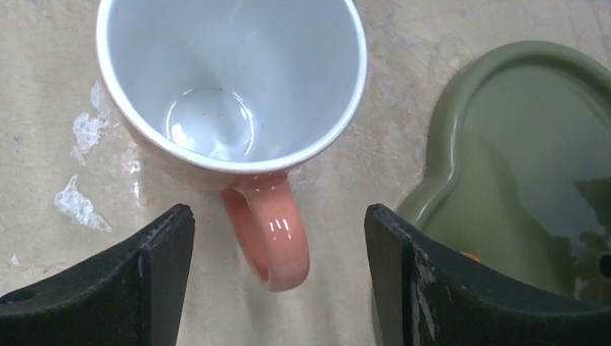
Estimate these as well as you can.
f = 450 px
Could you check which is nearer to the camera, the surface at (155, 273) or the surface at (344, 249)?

the surface at (155, 273)

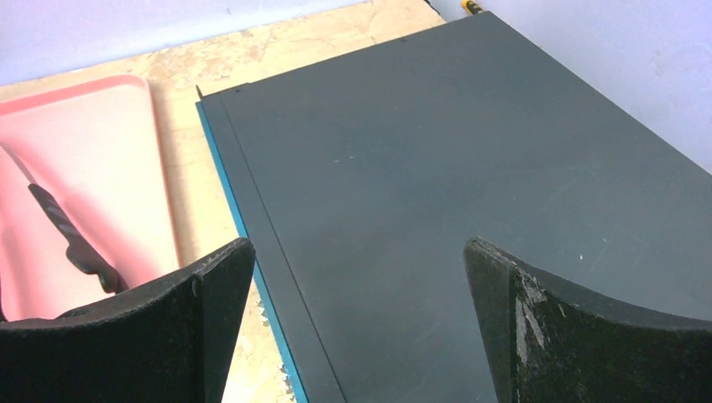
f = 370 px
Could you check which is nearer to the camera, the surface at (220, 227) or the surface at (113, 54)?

the surface at (220, 227)

